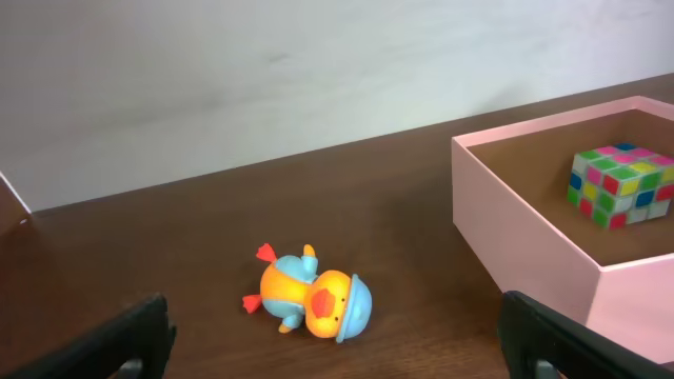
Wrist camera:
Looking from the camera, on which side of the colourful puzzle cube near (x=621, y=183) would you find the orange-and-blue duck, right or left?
Left
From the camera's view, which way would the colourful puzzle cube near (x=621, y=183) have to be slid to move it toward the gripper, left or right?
Left
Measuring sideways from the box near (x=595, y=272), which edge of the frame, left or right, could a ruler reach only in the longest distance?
Left
